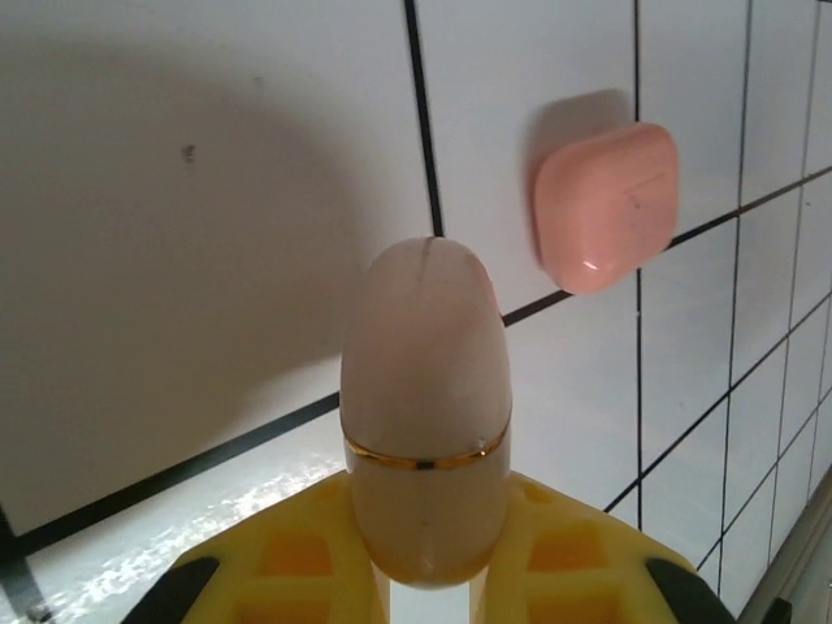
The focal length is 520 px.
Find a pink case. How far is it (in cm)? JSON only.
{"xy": [607, 187], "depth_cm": 13.9}
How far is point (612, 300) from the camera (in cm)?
18.9
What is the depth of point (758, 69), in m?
0.243
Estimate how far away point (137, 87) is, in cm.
8.3
